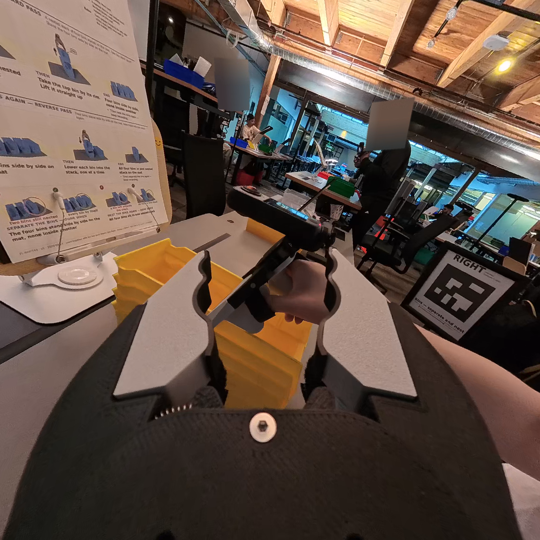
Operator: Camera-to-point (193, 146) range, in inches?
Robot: 42.2 inches
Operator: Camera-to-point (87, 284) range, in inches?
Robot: 18.3 inches
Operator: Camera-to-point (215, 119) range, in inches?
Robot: 125.7 inches
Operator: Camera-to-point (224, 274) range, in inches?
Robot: 14.9 inches
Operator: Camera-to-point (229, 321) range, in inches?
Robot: 10.8 inches
